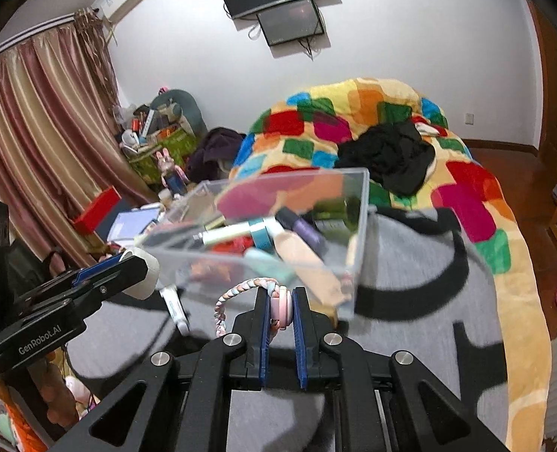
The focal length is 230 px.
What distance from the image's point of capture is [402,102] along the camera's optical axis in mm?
684

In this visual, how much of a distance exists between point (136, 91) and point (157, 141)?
756 millimetres

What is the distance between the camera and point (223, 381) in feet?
0.180

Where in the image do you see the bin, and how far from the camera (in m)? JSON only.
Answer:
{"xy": [361, 222], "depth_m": 0.180}

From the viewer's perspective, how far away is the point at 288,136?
2.520 ft

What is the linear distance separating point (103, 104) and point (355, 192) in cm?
228.1

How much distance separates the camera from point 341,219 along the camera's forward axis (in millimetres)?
248

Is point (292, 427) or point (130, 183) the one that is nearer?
point (292, 427)

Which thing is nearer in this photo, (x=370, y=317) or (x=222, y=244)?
(x=370, y=317)

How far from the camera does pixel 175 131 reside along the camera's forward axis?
5.256 feet

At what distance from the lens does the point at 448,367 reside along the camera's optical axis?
4.70 inches

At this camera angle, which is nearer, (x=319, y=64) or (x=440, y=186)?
(x=440, y=186)

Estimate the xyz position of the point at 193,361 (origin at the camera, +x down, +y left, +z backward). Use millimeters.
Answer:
(46, 29, -66)

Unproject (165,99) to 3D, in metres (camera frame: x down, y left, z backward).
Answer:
(-1.083, 0.942, -1.573)

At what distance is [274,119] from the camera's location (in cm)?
81.3

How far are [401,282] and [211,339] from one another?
19.9cm

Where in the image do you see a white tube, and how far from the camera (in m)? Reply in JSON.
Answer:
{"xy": [174, 304], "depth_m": 0.237}

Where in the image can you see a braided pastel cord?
(226, 300)

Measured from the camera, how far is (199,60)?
4.600 ft

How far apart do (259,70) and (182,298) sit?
66.82 inches
